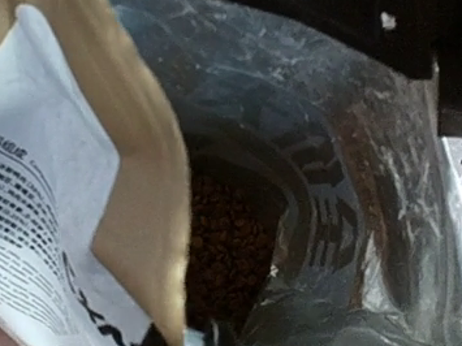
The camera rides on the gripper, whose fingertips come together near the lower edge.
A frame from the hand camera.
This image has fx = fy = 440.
whats the distance gripper tips -> the bag at (x=46, y=194)
Use centimetres. Round it. Tell me briefly.
8 cm away.

